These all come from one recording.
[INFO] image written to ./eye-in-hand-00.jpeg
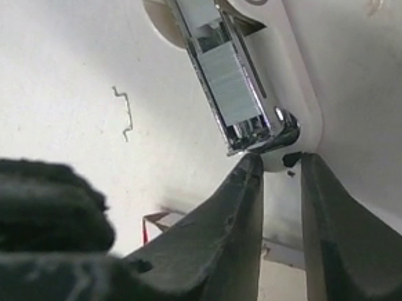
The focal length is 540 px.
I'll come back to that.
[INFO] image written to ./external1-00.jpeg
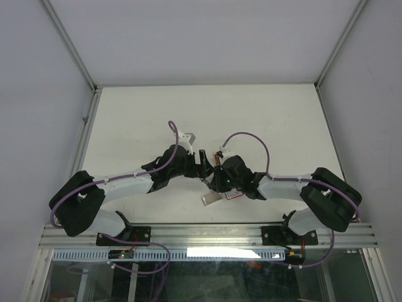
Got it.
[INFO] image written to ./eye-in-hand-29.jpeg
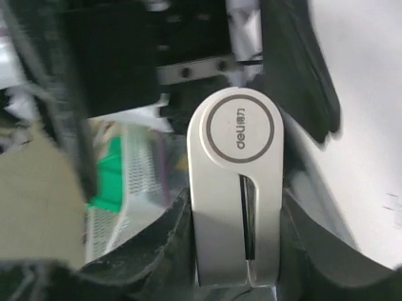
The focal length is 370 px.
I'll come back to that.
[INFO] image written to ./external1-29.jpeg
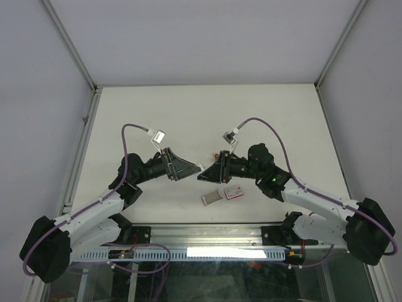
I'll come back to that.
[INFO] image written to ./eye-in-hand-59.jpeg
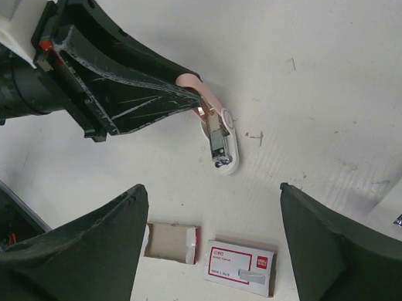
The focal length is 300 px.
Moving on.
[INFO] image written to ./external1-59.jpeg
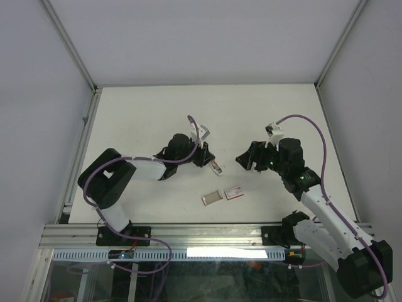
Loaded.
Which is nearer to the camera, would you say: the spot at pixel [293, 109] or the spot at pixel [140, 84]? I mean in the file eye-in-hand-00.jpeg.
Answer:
The spot at pixel [293, 109]
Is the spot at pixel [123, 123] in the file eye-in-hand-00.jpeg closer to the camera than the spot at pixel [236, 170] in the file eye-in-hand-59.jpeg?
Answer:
Yep
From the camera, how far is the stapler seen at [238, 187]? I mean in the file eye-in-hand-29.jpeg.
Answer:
11.6 cm
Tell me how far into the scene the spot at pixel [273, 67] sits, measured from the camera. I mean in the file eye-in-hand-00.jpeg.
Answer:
14.0 cm
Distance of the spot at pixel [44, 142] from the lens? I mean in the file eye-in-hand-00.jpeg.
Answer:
22.2 cm
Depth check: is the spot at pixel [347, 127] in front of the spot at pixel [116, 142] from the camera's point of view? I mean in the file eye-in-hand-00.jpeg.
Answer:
Yep
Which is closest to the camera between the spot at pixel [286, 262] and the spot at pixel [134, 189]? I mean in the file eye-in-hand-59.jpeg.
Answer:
The spot at pixel [134, 189]
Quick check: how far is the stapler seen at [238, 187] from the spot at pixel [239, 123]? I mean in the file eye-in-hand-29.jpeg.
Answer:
2.0 cm
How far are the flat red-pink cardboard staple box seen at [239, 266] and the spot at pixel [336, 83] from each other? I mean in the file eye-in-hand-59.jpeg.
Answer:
18.7 cm
